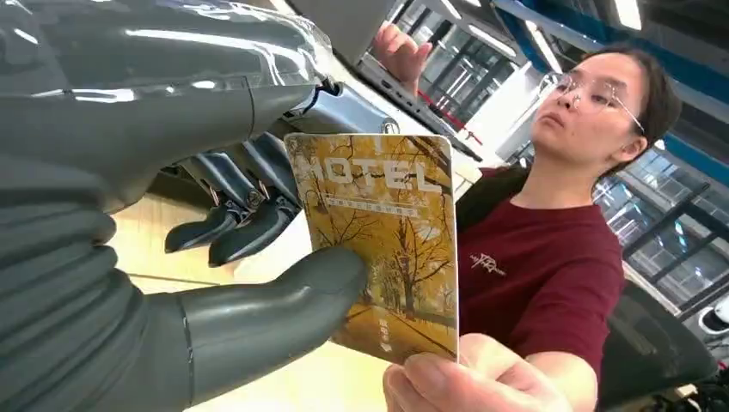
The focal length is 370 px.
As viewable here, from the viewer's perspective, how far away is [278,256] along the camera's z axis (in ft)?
1.359

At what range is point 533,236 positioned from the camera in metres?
0.597

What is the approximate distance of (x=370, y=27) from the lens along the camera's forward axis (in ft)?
1.376

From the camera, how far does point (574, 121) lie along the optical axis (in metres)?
0.568

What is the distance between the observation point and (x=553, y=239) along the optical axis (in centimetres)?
57.6

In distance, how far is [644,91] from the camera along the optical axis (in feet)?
1.741

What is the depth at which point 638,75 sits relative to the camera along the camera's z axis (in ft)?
1.735

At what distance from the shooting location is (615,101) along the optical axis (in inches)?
21.33

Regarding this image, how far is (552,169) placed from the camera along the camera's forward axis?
61.3cm
